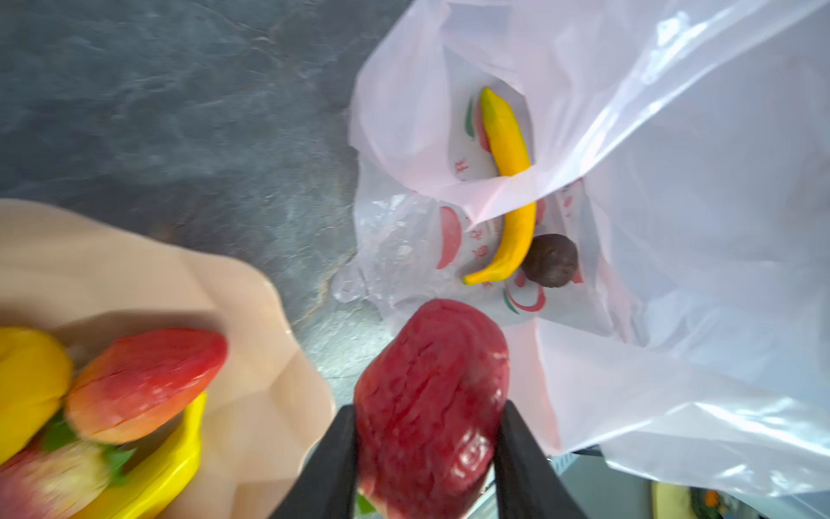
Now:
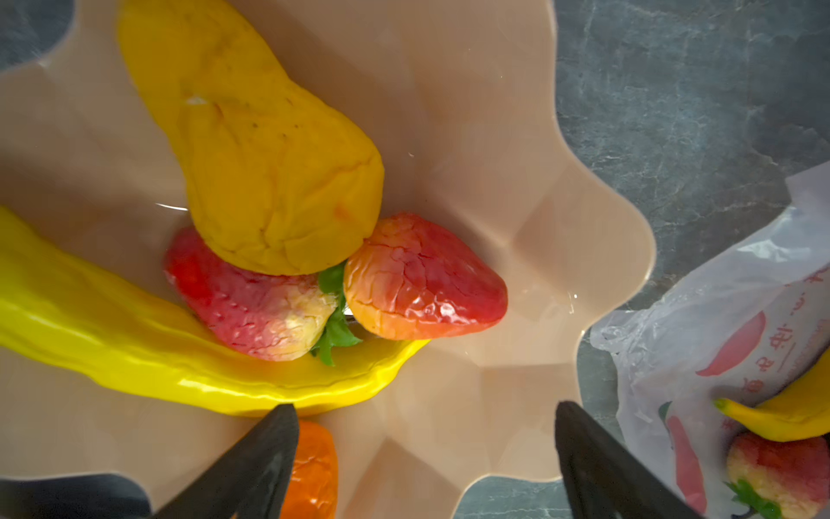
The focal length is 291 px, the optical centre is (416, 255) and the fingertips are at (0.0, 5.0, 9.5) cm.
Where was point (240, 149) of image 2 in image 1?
out of view
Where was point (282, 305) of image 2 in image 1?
[29, 481]
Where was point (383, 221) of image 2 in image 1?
[79, 370]
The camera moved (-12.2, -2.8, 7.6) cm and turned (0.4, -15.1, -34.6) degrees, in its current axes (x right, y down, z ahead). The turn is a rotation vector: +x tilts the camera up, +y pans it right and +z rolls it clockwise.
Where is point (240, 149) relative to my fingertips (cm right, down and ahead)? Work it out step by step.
In image 1: out of view, so can't triangulate
Depth by eye ≈ 7.8 cm
Right of the camera ≈ -4.8 cm
Down from the camera ≈ -2.7 cm
From the fingertips = (right, down, depth) - fingertips = (-4.8, -2.7, 7.8) - (0.0, 5.0, 9.5) = (-4.8, -7.7, -1.7) cm
Would closing now pinch that exact spot? no
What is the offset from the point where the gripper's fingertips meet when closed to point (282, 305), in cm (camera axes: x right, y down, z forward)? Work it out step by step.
In image 1: (29, 481)
Lens distortion: small
Corrected for the turn = (29, 481) rotated by (-0.4, 15.1, 34.6) degrees = (147, 250)
Disparity in x = 147 - 282 = -135 px
Pixels from centre = 147 - 416 = -269 px
Depth = (focal length · move right - pixels from centre · move ahead) / disparity = (291 · (-12.2) - (-269) · 7.6) / (-135) = (-3550.2 - (-2044.4)) / (-135) = -1505.8 / (-135) = 11.2 cm
Right of the camera = (x - centre x) · depth / focal length = (282 - 416) · 11.2 / 291 = -5.2 cm
Down from the camera = (y - centre y) · depth / focal length = (305 - 255) · 11.2 / 291 = 1.9 cm
From the fingertips = (right, down, depth) - fingertips = (-5.2, 1.9, 11.2) - (0.0, 5.0, 9.5) = (-5.2, -3.1, 1.7) cm
Would closing now pinch that exact spot? no
